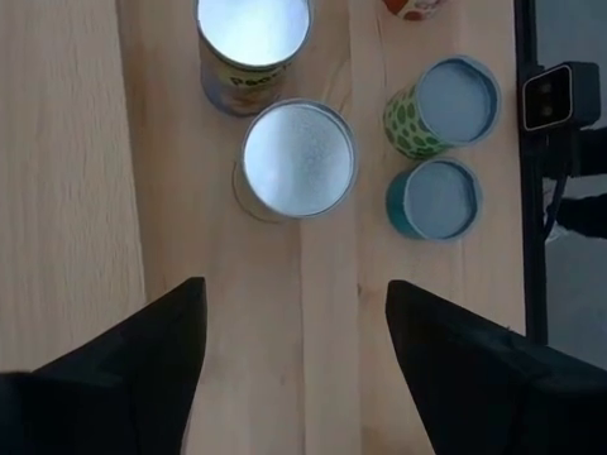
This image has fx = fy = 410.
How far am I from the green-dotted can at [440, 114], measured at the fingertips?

approx. 23.4 cm

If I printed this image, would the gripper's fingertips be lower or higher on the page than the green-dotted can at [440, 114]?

lower

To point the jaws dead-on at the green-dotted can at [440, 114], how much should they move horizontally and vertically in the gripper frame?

right by 11.1 cm, then up by 3.5 cm

